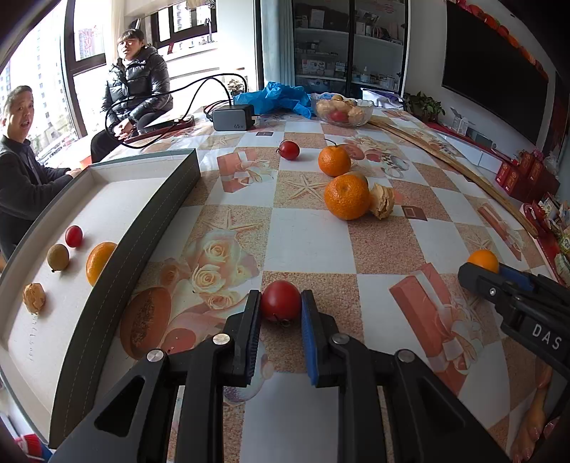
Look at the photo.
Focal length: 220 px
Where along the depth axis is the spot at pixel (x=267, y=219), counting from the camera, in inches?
7
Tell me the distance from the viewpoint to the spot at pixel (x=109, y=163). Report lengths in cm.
22
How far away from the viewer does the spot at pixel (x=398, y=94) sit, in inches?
51
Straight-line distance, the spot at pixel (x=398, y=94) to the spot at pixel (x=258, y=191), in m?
1.90
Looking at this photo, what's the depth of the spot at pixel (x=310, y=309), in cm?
10
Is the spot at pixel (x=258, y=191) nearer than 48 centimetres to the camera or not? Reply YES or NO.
YES
